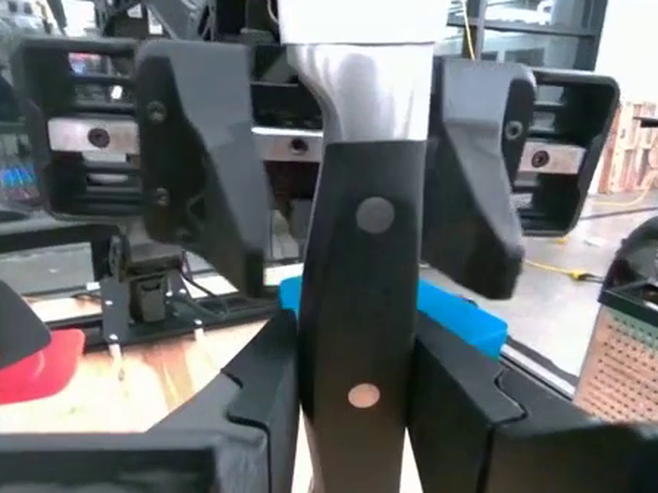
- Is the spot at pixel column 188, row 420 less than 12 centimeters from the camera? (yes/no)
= Yes
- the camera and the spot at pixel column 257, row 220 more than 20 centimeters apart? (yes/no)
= No
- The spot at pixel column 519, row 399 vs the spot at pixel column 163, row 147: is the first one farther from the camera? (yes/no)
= No
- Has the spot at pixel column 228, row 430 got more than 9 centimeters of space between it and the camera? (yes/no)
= No
